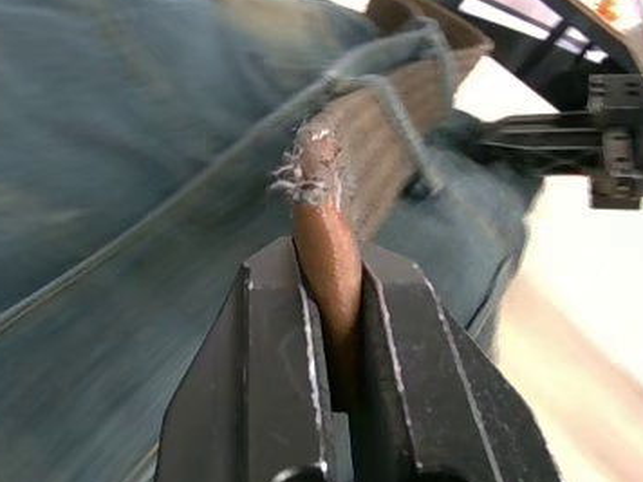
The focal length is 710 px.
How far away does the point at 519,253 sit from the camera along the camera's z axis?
32.1cm

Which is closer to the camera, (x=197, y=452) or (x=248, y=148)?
(x=197, y=452)

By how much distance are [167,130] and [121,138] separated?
0.73 inches

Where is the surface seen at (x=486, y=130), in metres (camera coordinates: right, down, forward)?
(0.081, -0.056, 0.368)

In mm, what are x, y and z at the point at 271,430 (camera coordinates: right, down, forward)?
(-5, 16, 63)

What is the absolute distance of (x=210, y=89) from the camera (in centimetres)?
26.8

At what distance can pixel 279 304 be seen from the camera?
2.96 inches

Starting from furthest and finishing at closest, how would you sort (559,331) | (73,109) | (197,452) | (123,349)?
(559,331) > (73,109) > (123,349) > (197,452)

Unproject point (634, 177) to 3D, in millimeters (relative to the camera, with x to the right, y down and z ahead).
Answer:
(142, -30, 343)

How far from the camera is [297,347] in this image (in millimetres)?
71

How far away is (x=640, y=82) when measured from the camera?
354 mm

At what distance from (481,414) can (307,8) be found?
0.354 meters

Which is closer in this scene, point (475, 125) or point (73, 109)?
point (73, 109)

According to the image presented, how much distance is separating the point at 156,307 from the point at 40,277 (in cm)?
2.9

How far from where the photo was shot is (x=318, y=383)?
0.068 meters

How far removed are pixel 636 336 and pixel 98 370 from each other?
26.7cm

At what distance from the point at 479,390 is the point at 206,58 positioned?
238mm

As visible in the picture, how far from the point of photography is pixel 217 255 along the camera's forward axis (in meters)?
0.201

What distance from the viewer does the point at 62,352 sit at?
152 millimetres

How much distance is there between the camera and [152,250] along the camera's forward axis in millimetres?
189

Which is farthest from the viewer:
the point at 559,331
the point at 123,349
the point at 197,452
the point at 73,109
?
the point at 559,331

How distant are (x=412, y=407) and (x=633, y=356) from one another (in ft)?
0.957

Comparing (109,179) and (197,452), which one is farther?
(109,179)
